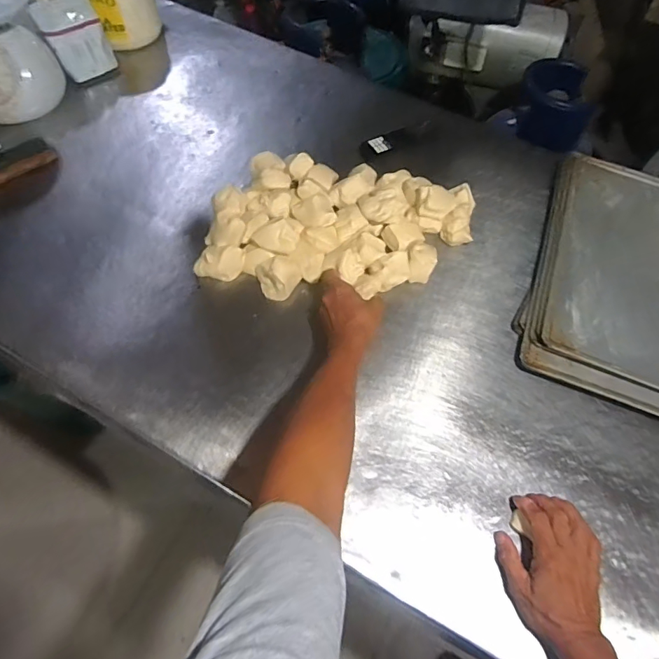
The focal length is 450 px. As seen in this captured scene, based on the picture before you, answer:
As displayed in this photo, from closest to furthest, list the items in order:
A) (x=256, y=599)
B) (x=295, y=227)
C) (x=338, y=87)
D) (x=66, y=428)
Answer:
(x=256, y=599), (x=295, y=227), (x=338, y=87), (x=66, y=428)

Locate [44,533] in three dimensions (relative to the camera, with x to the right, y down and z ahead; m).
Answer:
(-0.788, 0.563, 1.368)

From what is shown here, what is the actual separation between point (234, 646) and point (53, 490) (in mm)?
1396

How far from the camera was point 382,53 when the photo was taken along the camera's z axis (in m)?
1.480

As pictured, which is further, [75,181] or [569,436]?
[75,181]

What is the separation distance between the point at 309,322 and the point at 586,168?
0.619 m

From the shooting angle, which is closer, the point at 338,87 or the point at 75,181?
the point at 75,181

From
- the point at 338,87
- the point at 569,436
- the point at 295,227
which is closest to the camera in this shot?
the point at 569,436

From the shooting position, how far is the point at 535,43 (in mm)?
1165

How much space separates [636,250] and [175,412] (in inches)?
30.14

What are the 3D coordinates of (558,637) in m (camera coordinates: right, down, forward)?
(0.239, 0.317, 0.475)

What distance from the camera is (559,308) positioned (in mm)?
671

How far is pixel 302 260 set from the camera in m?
0.707

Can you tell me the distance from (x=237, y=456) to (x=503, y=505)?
13.42 inches

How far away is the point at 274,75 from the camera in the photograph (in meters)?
0.976

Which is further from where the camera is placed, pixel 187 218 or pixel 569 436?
pixel 187 218

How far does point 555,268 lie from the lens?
72.4 centimetres

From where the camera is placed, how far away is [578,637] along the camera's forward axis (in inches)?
18.39

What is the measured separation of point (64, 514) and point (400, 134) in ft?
4.446

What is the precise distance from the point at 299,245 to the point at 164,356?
0.257 metres

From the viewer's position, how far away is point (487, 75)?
1.298 meters

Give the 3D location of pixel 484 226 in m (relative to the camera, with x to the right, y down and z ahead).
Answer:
(0.278, -0.185, 0.774)

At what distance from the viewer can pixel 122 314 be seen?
0.695 m
